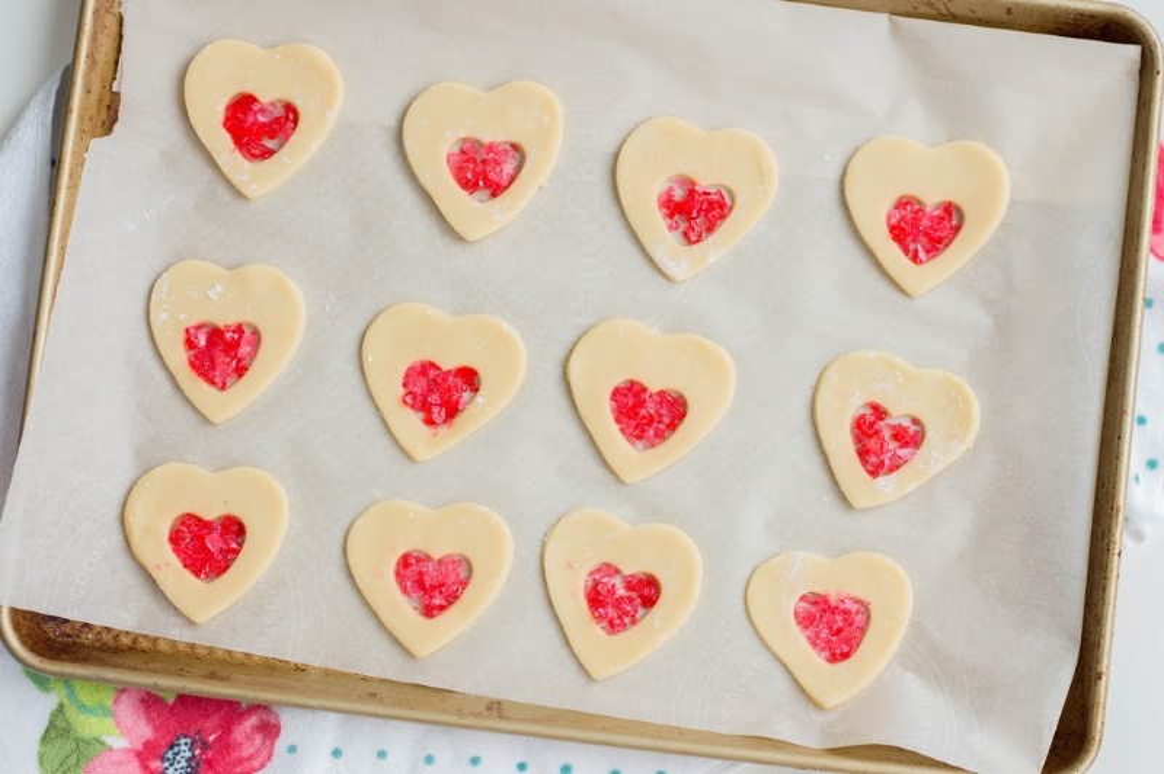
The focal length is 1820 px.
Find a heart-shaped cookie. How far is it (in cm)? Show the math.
Position in the image: (428, 568)
Opposite edges: (351, 571), (511, 562)
Size in pixels = sqrt((511 - 351)^2 + (571 - 562)^2) = 160 px
Real size: about 6.4 cm
Depth = focal length * real size / size in pixels = 1820 * 6.4 / 160 = 72.8 cm
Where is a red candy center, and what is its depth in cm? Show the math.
Position in the image: (646, 413)
Opposite edges: (610, 403), (681, 424)
Size in pixels = sqrt((681 - 610)^2 + (424 - 403)^2) = 74 px
Real size: about 3.0 cm
Depth = focal length * real size / size in pixels = 1820 * 3.0 / 74 = 73.8 cm
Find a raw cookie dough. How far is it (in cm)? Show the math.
Position in the image: (213, 507)
Opposite edges: (125, 539), (285, 521)
Size in pixels = sqrt((285 - 125)^2 + (539 - 521)^2) = 161 px
Real size: about 6.5 cm
Depth = focal length * real size / size in pixels = 1820 * 6.5 / 161 = 73.5 cm
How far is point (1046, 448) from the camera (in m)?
0.728
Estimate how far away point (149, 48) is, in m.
0.741
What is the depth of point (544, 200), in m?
0.744
